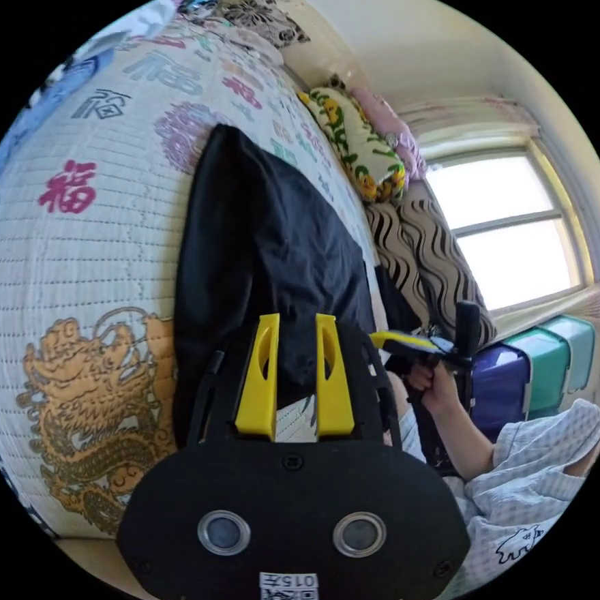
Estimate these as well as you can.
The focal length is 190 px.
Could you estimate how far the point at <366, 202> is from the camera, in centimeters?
Approx. 109.6 cm

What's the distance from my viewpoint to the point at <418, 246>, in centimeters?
Approx. 95.8 cm

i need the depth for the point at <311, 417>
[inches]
Approx. 7.9 in

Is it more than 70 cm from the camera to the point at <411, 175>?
Yep

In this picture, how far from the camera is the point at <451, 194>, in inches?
Approx. 45.4 in

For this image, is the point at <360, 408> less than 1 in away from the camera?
Nope

